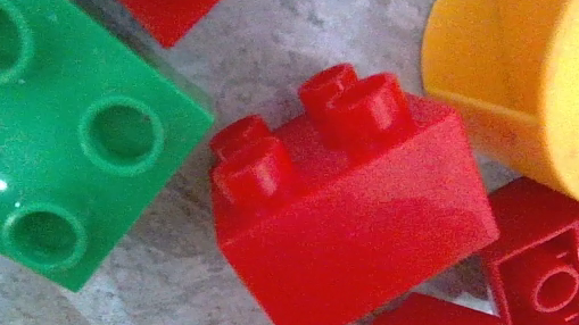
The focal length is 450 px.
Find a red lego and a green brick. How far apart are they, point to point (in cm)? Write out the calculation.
Red lego: pixel (350, 205), depth ≈ 5.2 cm
Green brick: pixel (57, 134), depth ≈ 5.2 cm
Offset in the image plane ≈ 3.6 cm
Depth offset = 5.2 - 5.2 = 0.0 cm
Straight-line distance = √(offset in the image plane² + depth offset²) = √(3.6² + 0.0²) = 3.6 cm
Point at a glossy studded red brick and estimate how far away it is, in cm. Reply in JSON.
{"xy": [570, 267], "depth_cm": 8.1}
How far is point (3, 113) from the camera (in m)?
0.050
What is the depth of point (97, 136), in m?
0.053
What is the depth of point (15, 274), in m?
0.078
